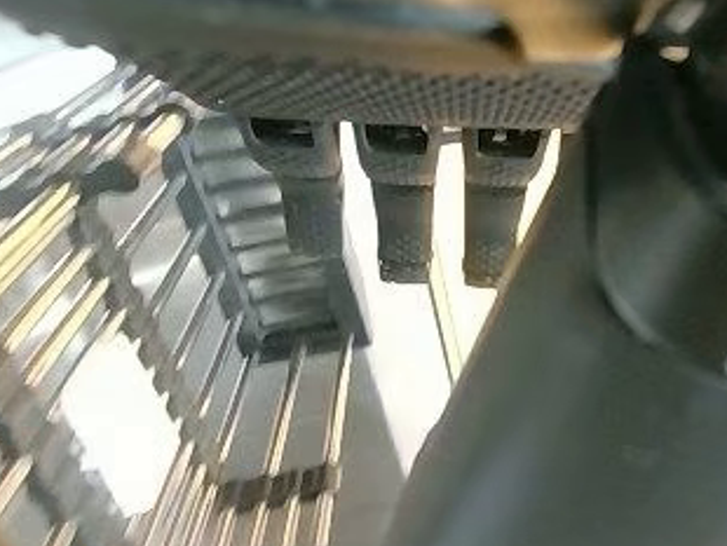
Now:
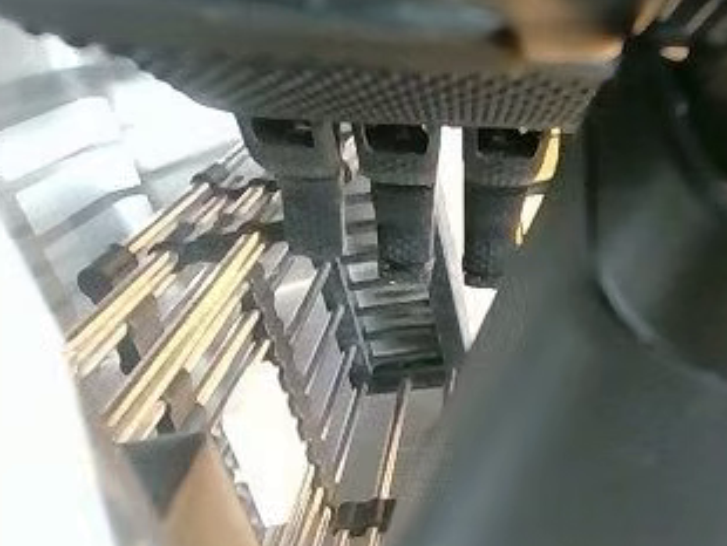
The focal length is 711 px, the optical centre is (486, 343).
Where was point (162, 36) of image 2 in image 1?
on the gripper
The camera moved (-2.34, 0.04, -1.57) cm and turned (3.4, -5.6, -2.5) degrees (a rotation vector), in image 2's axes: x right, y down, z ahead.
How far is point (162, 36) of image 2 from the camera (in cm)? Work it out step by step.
In image 1: it moves with the camera, so can't triangulate
Estimated depth ≈ 6.1 cm
